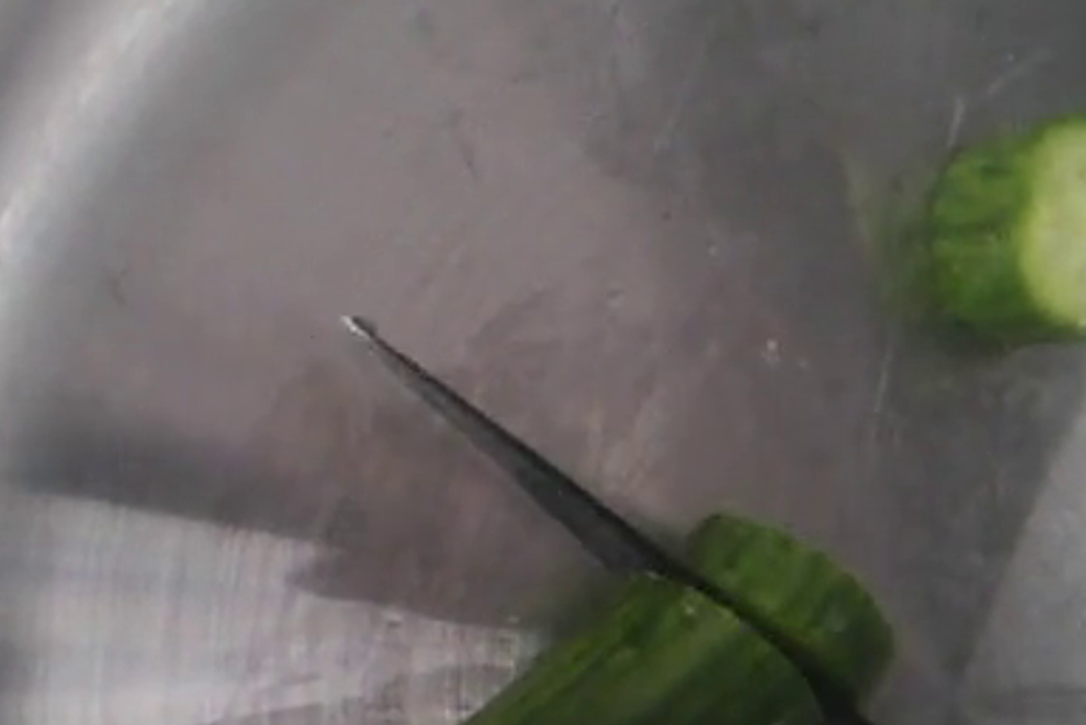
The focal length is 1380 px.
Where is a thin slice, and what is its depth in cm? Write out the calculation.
Location: (802, 593)
Opposite edges: (706, 519), (884, 661)
Apparent span = √((884 − 706)² + (661 − 519)²) = 228 px
Actual span ≈ 2.2 cm
Distance from the camera = focal length × actual span / apparent span = 1380 × 2.2 / 228 = 13.3 cm
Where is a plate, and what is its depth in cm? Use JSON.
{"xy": [86, 207], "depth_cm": 14.7}
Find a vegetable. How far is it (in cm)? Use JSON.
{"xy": [653, 715], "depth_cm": 12.7}
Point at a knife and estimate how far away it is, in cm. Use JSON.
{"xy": [506, 466], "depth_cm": 15.3}
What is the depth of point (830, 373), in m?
0.159
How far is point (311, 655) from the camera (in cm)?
15.0
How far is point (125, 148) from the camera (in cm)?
14.8
